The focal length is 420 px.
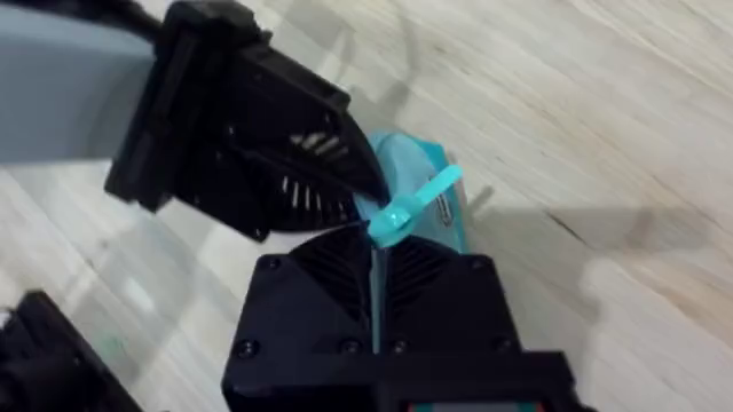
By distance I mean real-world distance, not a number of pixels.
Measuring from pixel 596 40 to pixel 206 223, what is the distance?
366 mm

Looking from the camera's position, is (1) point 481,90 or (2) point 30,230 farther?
(2) point 30,230

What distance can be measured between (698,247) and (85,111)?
36.7 cm

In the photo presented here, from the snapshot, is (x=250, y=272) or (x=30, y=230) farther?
(x=30, y=230)

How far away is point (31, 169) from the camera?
461 mm

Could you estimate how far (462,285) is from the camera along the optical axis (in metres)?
0.140

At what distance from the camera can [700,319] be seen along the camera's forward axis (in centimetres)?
28.8

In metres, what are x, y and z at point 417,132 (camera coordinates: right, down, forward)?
(0.038, -0.057, 0.350)

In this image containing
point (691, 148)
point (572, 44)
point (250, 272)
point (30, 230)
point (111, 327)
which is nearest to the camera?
point (691, 148)

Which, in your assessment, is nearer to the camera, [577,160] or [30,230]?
[577,160]

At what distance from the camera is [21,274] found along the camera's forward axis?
45.2cm

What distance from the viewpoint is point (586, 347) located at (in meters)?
0.305

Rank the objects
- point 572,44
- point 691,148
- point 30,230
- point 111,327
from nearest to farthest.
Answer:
point 691,148
point 572,44
point 111,327
point 30,230

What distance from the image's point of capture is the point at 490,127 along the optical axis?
334 mm

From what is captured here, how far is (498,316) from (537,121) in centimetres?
23.9

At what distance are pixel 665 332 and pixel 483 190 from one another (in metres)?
0.159

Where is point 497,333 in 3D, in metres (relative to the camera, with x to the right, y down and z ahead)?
(0.036, 0.038, 0.120)

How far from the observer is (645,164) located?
303mm

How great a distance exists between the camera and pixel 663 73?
0.305 metres

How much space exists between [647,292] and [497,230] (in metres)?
0.110

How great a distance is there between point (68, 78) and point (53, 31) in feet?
0.051

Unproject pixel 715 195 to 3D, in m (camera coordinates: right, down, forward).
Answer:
(0.239, -0.003, 0.291)

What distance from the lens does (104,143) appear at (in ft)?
0.573
